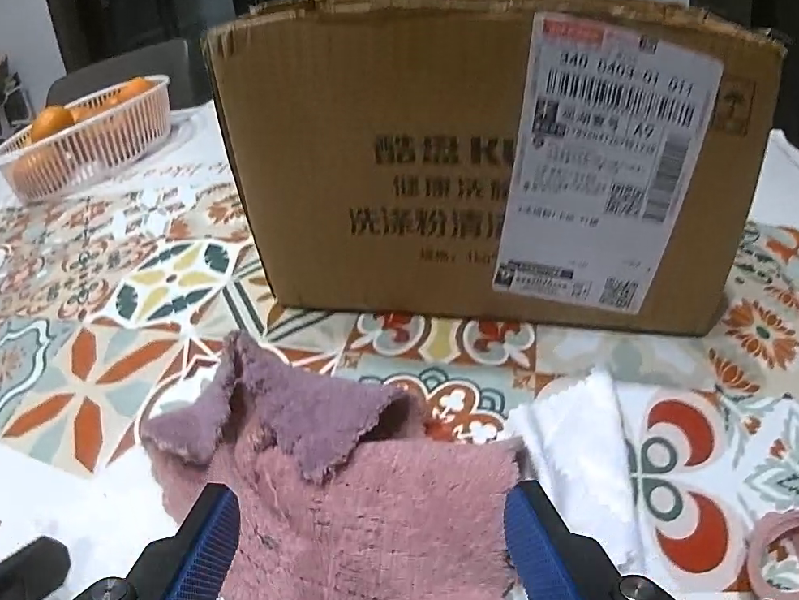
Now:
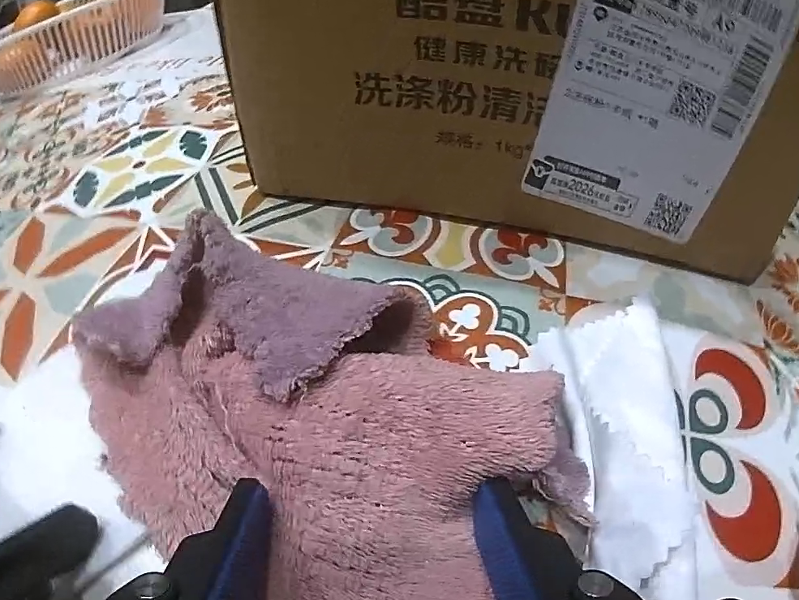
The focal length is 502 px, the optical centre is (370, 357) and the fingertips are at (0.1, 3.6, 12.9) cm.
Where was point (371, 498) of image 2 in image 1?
[386, 547]
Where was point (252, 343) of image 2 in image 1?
[291, 441]
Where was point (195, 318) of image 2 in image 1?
[241, 421]
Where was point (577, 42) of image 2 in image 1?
[522, 167]
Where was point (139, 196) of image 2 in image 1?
[176, 310]
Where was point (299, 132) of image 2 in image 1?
[309, 258]
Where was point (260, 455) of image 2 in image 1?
[304, 522]
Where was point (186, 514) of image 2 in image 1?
[243, 572]
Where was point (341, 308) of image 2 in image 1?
[355, 407]
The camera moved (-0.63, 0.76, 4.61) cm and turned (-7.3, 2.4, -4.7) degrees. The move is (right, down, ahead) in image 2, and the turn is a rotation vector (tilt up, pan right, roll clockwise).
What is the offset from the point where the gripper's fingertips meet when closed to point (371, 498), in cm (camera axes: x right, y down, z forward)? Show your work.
In image 1: (386, 547)
Lens distortion: too large to triangulate
Depth by eye ≈ 11.0 cm
Right of the camera = (x − centre x) × depth / focal length = (371 − 370) × 11.0 / 502 = 0.0 cm
Down from the camera = (y − centre y) × depth / focal length = (498 − 357) × 11.0 / 502 = 3.1 cm
Offset = (right, down, depth) − fingertips = (0.0, 3.1, 11.0) − (0.1, 3.6, 12.9) = (-0.1, -0.5, -1.9) cm
Would the fingertips close on that exact spot? yes
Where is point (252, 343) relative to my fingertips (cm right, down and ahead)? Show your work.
In image 1: (291, 441)
Lens distortion: small
Without the rotation = (291, 441) rotated by (7.3, -2.4, 4.7) degrees = (266, 369)
Shift in y = 369 − 343 = 26 px
Pixels from centre = 369 − 357 = 12 px
Depth = (focal length × move down − pixels from centre × move ahead) / shift = (502 × 0.76 − 12 × 4.61) / 26 = (381.52 − 55.32) / 26 = 326.2 / 26 = 12.5 cm
Right of the camera = (x − centre x) × depth / focal length = (252 − 370) × 12.5 / 502 = -2.9 cm
Down from the camera = (y − centre y) × depth / focal length = (343 − 357) × 12.5 / 502 = -0.3 cm
Offset = (right, down, depth) − fingertips = (-2.9, -0.3, 12.5) − (0.1, 3.6, 12.9) = (-3.0, -3.9, -0.4) cm
Would the fingertips close on that exact spot? no
